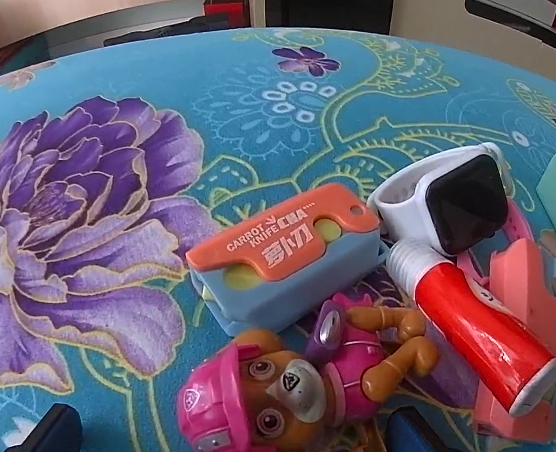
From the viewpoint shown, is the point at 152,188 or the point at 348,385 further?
the point at 152,188

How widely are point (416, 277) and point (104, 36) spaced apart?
64.07 inches

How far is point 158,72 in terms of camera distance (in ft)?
0.781

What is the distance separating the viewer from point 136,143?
187mm

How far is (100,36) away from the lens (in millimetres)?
1283

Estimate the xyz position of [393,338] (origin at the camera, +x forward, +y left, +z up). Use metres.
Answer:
(0.111, -0.038, -0.035)

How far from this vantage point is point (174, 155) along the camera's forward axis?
0.180 metres

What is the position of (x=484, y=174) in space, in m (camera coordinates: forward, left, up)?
(0.122, -0.077, 0.022)

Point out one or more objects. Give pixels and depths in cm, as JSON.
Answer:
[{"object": "plush floral cloth", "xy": [33, 237], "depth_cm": 14.5}]

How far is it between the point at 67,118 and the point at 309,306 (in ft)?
0.654

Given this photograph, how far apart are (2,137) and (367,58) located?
0.878 ft

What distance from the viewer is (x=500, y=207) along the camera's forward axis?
0.126m

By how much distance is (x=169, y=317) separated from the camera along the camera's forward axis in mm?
124

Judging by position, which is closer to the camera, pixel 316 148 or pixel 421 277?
pixel 421 277

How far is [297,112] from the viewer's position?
202mm

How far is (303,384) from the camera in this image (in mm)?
81

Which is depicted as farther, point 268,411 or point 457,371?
point 457,371

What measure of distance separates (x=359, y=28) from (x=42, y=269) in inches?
46.88
